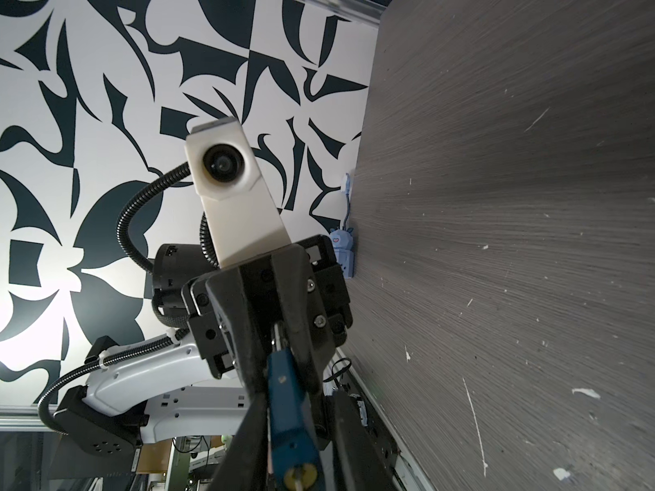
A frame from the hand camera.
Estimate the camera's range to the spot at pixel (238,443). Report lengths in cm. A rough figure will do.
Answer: roughly 7 centimeters
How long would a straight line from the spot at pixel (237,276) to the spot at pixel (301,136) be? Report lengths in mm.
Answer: roughly 627 millimeters
